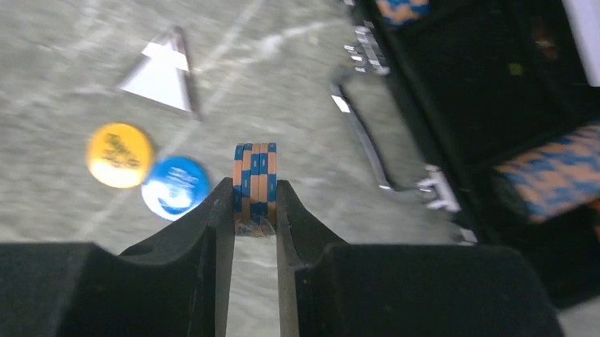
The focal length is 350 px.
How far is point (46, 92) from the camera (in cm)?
27.1
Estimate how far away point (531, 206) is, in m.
0.195
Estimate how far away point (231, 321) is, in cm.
27.0
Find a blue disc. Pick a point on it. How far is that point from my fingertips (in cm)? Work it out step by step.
Where the fingertips would meet: pixel (255, 188), depth: about 14.9 cm
Blue disc: pixel (177, 187), depth: about 26.0 cm
Ahead = object depth - fingertip depth = 26.0 - 14.9 = 11.1 cm
Right of the fingertips: about -6.3 cm
Down from the fingertips: about 1.4 cm
Total distance = sqrt(ahead^2 + right^2 + down^2) = sqrt(11.1^2 + (-6.3)^2 + 1.4^2) = 12.8 cm
